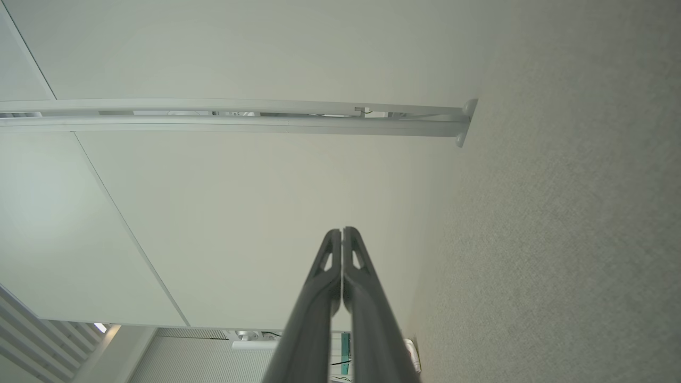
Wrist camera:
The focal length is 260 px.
Which is closest to the camera between pixel (353, 92) and pixel (548, 369)?
pixel (548, 369)

What's the range from the camera to pixel (448, 305)?
35 centimeters

i need the depth for pixel (563, 196)
17 centimeters

What's the z-distance of pixel (260, 109) from the camera?
64 centimeters

Pixel (383, 89) is how far from the camera?
60 centimeters

Camera distance of pixel (323, 98)?
62 centimeters

